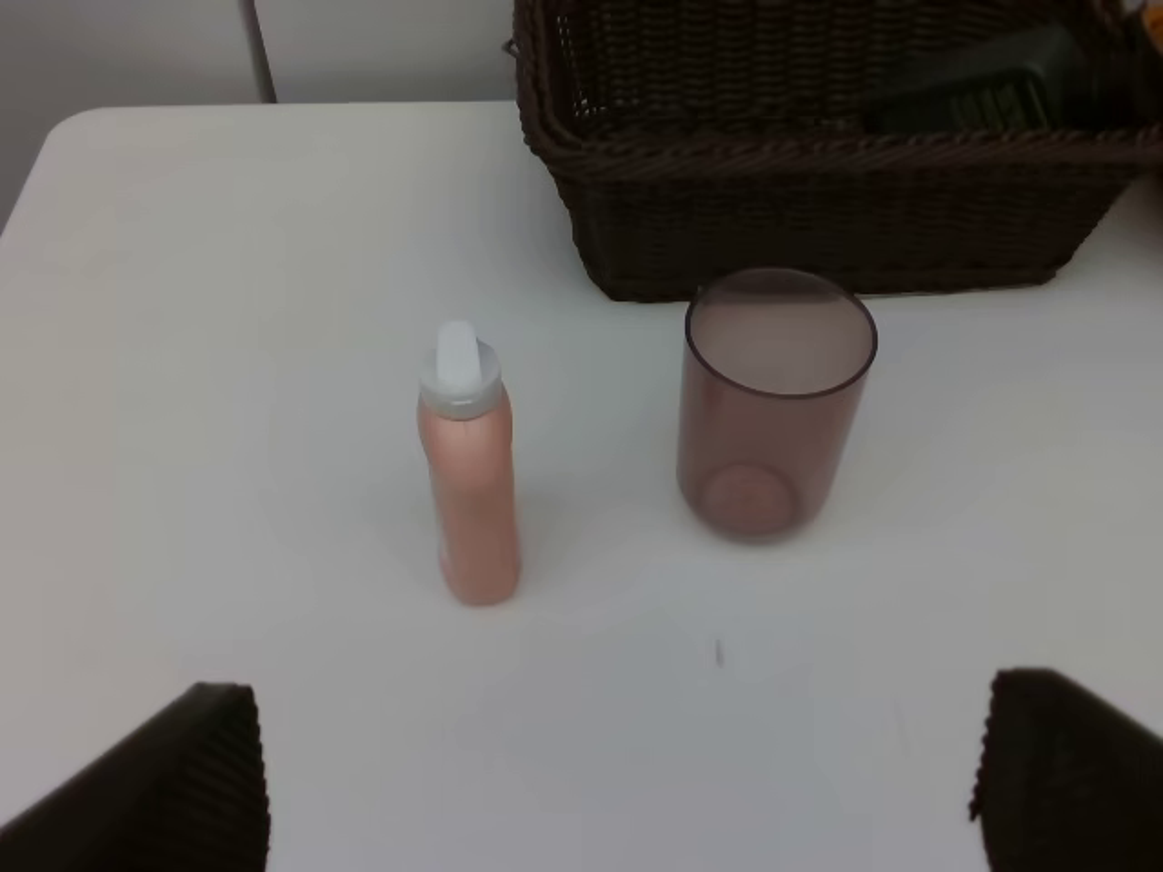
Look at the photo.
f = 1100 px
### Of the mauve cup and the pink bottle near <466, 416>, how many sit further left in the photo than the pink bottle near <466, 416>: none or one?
none

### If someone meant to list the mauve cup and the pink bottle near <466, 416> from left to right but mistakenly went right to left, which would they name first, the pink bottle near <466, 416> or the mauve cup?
the mauve cup

